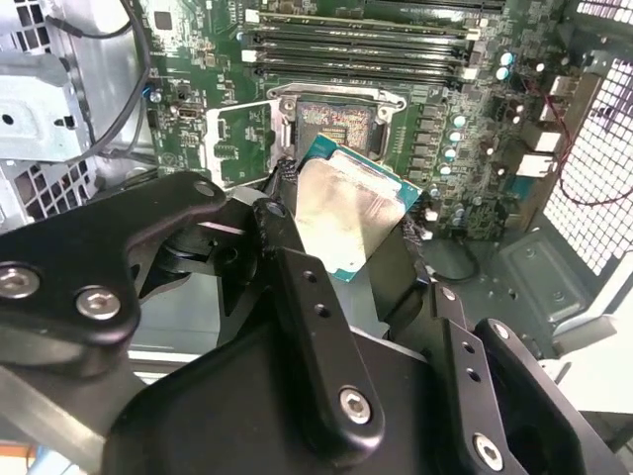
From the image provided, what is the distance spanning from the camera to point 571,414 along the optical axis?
0.09 m

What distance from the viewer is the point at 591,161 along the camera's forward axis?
0.25m

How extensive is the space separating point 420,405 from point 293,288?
34 mm

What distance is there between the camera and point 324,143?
0.14m

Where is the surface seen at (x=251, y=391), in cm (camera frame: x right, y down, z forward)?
(-1.0, 2.5, 6.4)

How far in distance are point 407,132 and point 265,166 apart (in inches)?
4.57

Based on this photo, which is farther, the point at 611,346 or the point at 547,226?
the point at 547,226

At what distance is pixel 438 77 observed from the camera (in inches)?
10.89

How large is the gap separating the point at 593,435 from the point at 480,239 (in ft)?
0.96

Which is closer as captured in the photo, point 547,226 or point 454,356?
point 454,356

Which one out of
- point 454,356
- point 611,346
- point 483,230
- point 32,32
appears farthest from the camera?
point 483,230

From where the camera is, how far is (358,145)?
0.31 metres

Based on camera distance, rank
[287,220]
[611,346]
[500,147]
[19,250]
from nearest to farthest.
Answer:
1. [19,250]
2. [287,220]
3. [611,346]
4. [500,147]

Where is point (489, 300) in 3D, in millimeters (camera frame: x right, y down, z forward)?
(134, 50, 300)

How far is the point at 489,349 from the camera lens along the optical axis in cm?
10.7

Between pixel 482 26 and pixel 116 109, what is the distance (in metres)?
0.28

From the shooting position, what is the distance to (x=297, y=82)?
11.09 inches

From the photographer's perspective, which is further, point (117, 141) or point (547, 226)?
point (117, 141)

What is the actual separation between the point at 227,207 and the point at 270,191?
0.03 m

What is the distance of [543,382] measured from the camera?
0.10 meters

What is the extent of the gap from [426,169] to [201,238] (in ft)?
0.84

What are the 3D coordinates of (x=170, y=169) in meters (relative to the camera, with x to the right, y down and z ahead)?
(-0.120, -0.055, 0.326)

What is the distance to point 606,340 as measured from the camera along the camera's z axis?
0.22 m
